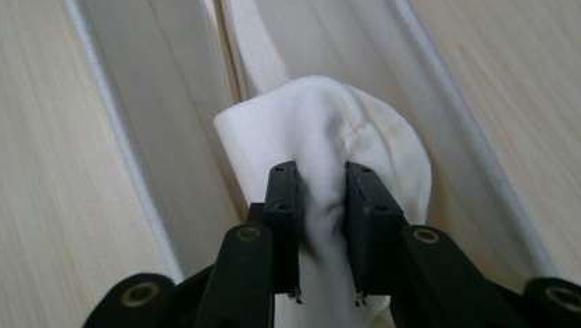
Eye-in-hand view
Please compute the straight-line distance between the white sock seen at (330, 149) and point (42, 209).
The actual distance between the white sock seen at (330, 149) and point (42, 209) is close to 0.207 metres.
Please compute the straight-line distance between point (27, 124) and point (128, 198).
The actual distance between point (27, 124) and point (128, 198) is close to 0.093 metres.
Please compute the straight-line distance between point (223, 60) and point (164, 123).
The actual distance between point (223, 60) and point (164, 123) is close to 0.080 metres.
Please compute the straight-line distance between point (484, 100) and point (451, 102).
The actual distance between point (484, 100) and point (451, 102) is close to 0.124 metres.
